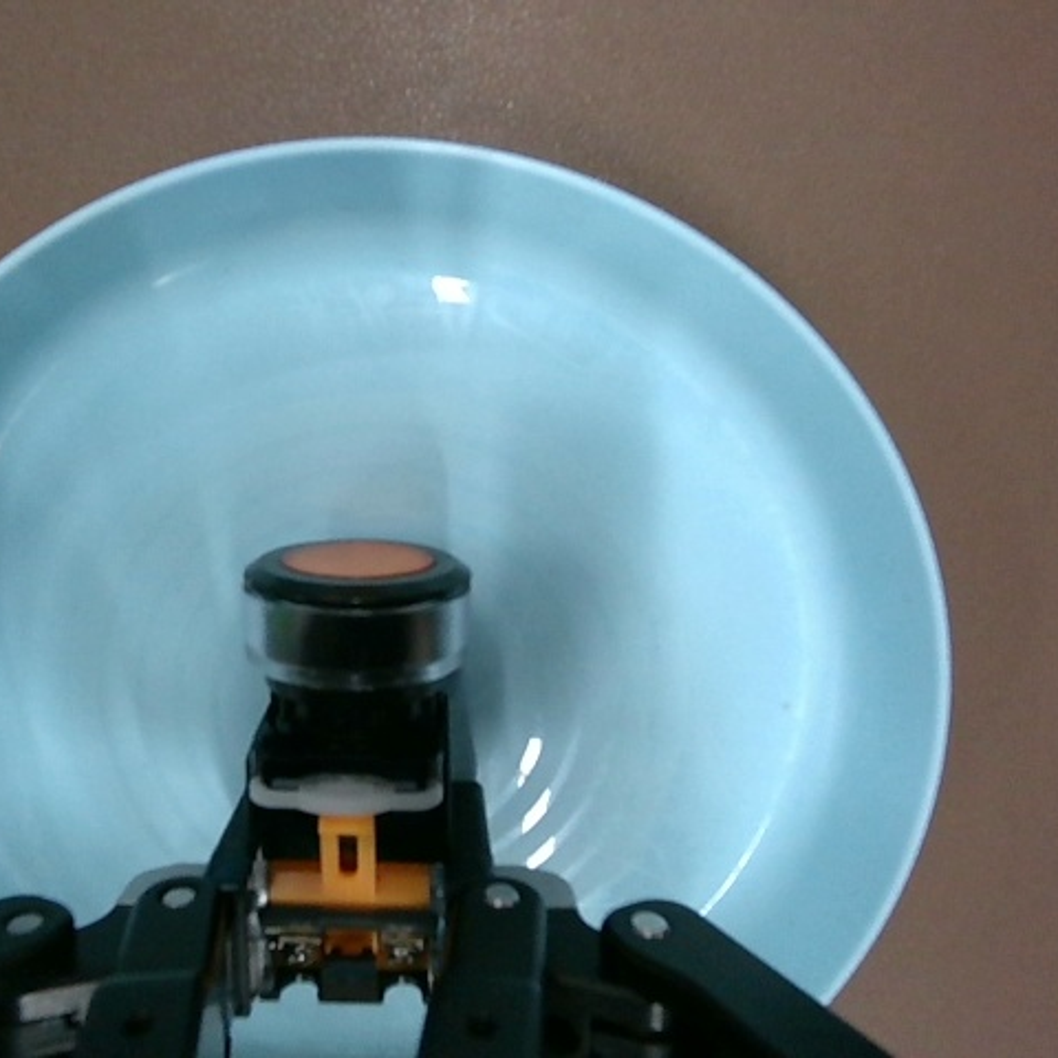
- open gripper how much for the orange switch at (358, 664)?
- 0.031 m
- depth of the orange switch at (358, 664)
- 0.119 m
